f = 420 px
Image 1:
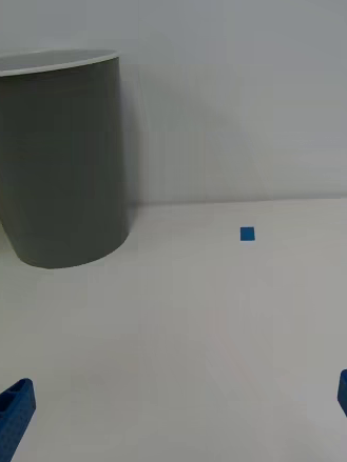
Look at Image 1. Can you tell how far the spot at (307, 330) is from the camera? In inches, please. 15.0 inches
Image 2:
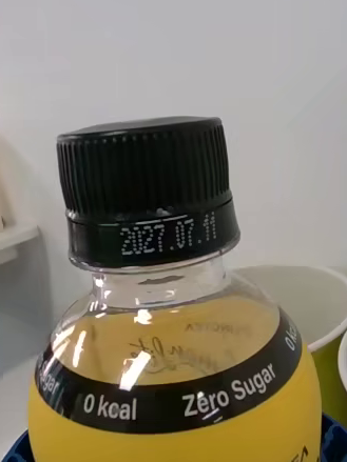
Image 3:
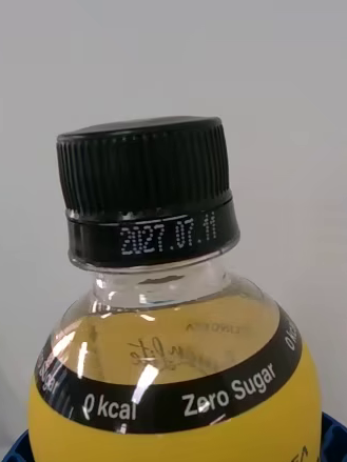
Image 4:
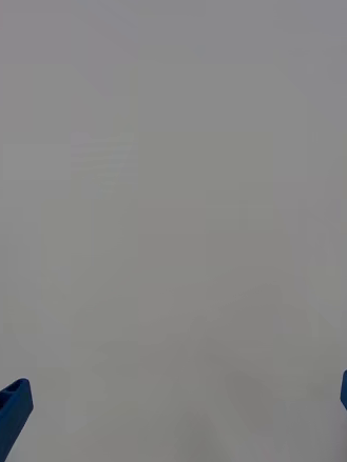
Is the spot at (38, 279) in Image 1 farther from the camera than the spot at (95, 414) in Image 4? yes
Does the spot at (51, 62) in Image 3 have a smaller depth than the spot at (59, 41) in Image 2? yes
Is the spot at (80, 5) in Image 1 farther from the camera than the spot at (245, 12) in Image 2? yes
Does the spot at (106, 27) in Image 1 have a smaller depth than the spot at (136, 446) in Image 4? no
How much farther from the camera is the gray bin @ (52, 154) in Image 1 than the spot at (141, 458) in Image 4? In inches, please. 4.2 inches
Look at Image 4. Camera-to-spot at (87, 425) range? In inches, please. 14.7 inches
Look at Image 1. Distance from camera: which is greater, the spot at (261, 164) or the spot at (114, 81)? the spot at (261, 164)
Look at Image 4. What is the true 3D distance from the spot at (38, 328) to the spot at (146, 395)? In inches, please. 5.4 inches
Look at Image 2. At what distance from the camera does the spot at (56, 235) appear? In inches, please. 32.9 inches
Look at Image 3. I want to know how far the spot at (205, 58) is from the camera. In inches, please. 8.6 inches
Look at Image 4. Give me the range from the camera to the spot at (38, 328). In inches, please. 15.5 inches
